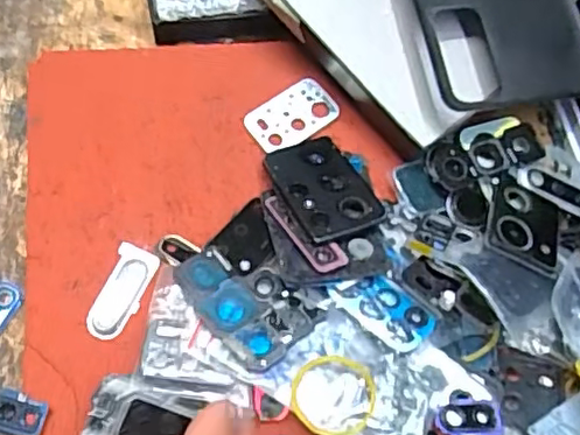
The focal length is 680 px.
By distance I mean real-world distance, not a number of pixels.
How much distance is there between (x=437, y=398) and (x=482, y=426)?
0.017 metres

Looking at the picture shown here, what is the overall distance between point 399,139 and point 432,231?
0.043 m

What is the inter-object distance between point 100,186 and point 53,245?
0.031 meters

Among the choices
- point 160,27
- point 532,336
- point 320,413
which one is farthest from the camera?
point 160,27

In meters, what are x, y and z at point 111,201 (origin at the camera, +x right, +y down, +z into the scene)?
(-0.072, -0.007, 0.272)

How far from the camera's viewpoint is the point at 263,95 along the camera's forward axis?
29.9 centimetres

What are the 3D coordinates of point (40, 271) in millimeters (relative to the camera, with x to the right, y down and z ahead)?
(-96, 21, 258)

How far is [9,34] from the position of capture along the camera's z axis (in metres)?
0.301

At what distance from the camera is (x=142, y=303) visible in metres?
0.256

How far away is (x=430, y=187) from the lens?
0.927ft

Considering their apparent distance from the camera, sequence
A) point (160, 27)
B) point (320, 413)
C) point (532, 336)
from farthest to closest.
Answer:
point (160, 27) → point (532, 336) → point (320, 413)

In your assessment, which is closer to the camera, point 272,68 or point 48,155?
point 48,155

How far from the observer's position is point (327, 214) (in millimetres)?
262

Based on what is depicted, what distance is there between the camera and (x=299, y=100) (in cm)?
29.8

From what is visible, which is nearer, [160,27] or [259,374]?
[259,374]

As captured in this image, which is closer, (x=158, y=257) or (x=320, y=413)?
(x=320, y=413)

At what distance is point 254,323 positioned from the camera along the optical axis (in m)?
0.239

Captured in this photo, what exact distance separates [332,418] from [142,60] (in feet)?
0.573

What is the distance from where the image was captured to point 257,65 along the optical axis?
12.07 inches

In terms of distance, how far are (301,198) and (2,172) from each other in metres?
0.124

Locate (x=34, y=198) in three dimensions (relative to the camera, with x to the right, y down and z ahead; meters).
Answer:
(-0.102, -0.007, 0.268)

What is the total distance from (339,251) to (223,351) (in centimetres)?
5.6

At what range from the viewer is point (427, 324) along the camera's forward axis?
0.807ft
